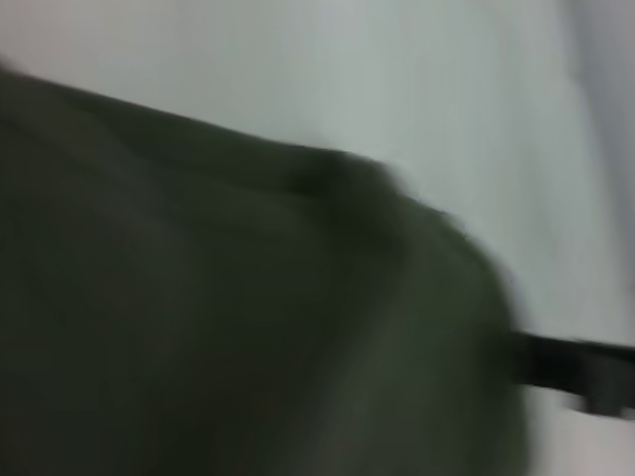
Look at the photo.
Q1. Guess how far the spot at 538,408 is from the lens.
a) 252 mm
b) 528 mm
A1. b

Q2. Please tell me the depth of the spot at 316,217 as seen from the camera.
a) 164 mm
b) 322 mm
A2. b

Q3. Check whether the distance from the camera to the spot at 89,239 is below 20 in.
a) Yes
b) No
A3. a

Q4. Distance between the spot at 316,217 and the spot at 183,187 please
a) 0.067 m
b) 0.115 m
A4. a

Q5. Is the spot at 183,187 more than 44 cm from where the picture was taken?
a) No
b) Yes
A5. a

